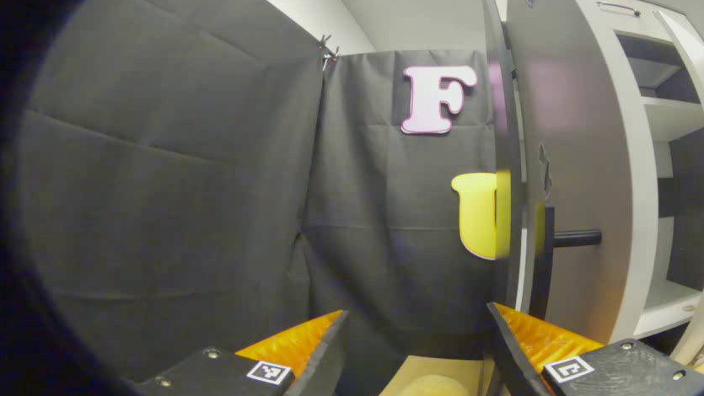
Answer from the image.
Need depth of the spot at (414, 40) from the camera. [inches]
97.6 inches.
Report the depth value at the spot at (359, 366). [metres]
0.878 metres.
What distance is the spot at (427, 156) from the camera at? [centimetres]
88.0 centimetres.
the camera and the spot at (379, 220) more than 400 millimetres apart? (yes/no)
Yes.
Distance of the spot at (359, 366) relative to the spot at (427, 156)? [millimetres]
960 millimetres.
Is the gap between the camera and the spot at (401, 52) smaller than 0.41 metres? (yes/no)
No.
